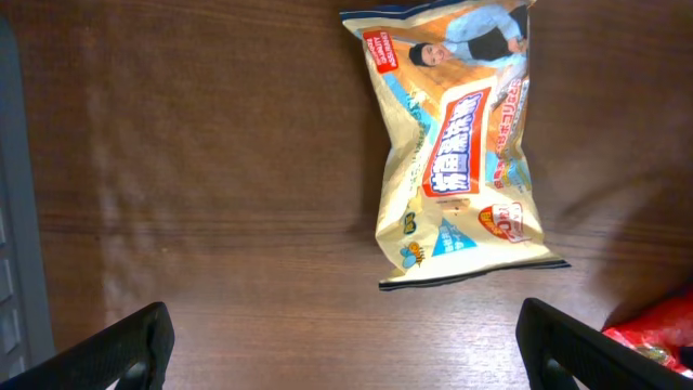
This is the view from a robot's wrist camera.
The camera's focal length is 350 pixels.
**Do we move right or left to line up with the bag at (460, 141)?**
Right

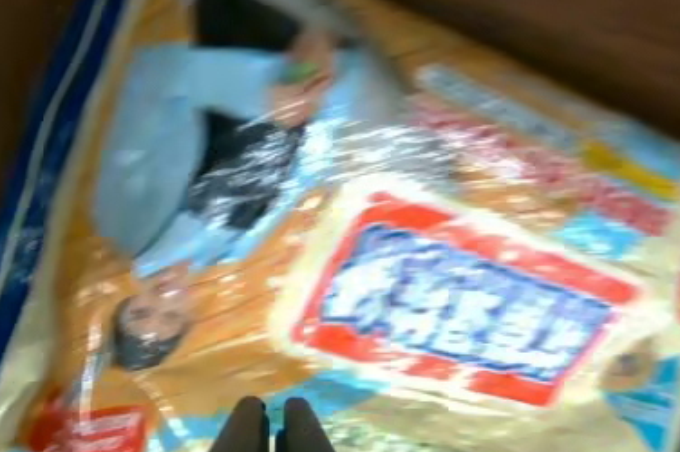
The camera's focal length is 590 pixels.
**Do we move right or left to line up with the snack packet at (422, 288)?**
Right

